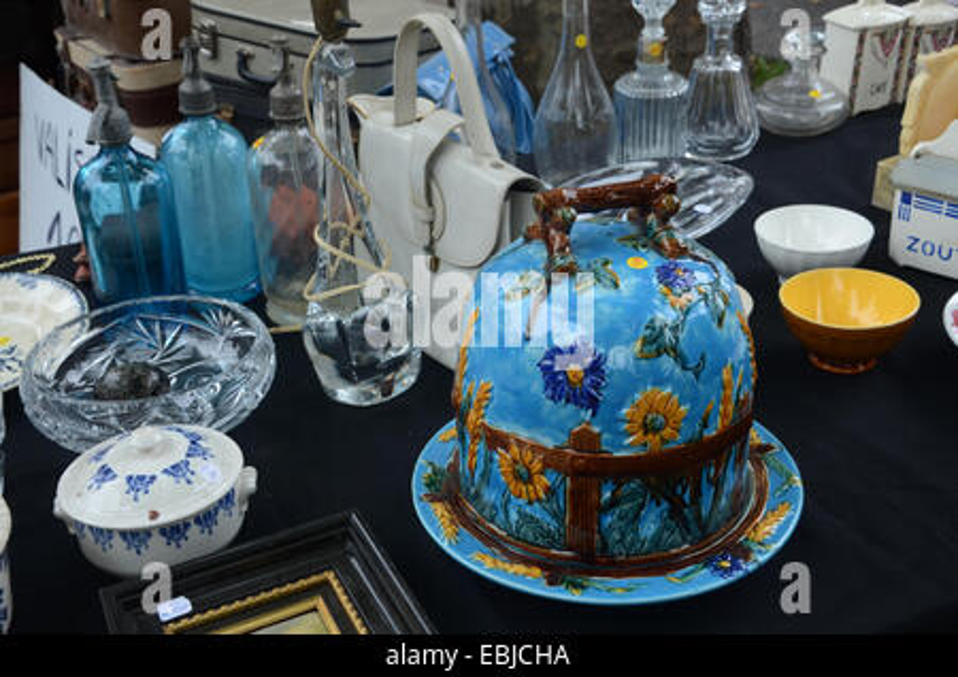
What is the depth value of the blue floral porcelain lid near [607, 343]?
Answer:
1.20 m
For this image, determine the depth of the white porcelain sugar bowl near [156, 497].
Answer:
1.24 m
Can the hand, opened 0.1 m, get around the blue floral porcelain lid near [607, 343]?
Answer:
No
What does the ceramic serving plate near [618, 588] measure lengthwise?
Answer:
0.27 m
